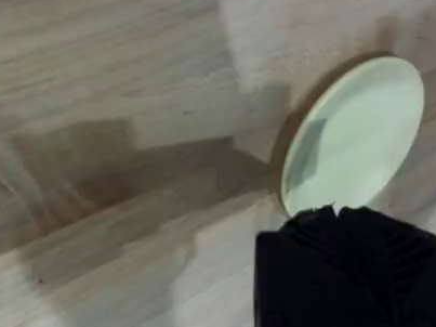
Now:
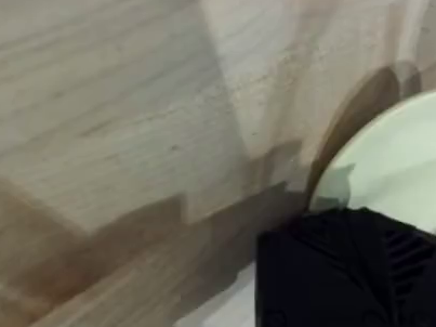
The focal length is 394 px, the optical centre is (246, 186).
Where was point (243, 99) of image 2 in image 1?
[242, 83]
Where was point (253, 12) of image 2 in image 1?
[249, 21]
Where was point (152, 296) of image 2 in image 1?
[167, 220]
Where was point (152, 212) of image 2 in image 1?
[169, 156]
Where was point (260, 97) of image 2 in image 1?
[256, 83]
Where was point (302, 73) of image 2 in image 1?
[293, 67]
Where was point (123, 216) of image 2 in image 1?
[149, 155]
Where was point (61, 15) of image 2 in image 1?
[116, 21]
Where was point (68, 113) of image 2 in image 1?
[117, 80]
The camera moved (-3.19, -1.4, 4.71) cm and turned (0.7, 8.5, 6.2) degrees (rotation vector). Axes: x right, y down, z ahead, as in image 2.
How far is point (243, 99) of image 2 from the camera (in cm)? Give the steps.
Same point in image 1: (242, 83)
Lens distortion: small
Corrected for the turn = (242, 83) rotated by (-0.7, -8.5, -6.2) degrees = (172, 91)
Parallax in x = 172 - 243 = -71 px
Pixels from centre = 172 - 246 = -74 px
Depth = (focal length × move right - pixels from centre × move ahead) / parallax = (394 × (-3.19) - (-74) × 4.71) / (-71) = (-1256.86 - (-348.54)) / (-71) = -908.32 / (-71) = 12.8 cm
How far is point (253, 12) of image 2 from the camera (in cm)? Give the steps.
Same point in image 1: (249, 21)
Lens distortion: small
Corrected for the turn = (249, 21) rotated by (-0.7, -8.5, -6.2) degrees = (173, 28)
Parallax in x = 173 - 253 = -80 px
Pixels from centre = 173 - 246 = -73 px
Depth = (focal length × move right - pixels from centre × move ahead) / parallax = (394 × (-3.19) - (-73) × 4.71) / (-80) = (-1256.86 - (-343.83)) / (-80) = -913.03 / (-80) = 11.4 cm
